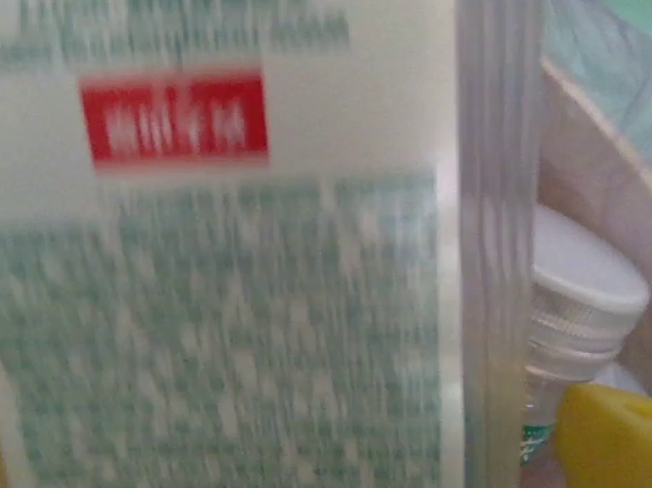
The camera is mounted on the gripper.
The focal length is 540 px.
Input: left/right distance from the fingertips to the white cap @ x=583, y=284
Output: Right: 45 millimeters
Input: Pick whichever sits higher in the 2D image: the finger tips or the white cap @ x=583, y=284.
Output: The white cap @ x=583, y=284
